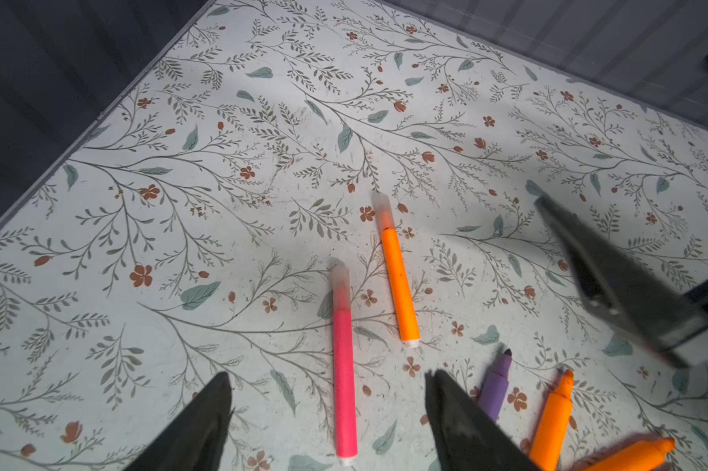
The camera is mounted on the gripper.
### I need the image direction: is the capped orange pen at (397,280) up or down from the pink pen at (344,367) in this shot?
up

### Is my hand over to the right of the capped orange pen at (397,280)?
no

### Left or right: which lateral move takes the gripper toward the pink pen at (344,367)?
right

